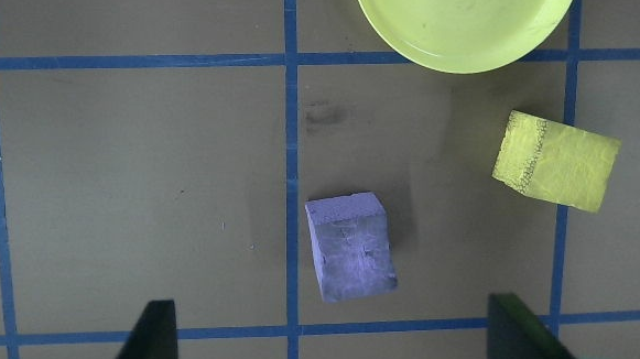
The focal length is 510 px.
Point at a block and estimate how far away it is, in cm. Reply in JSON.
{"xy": [355, 268], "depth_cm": 38.0}
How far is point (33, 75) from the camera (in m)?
0.41
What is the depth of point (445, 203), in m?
0.44
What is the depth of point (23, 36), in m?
0.40
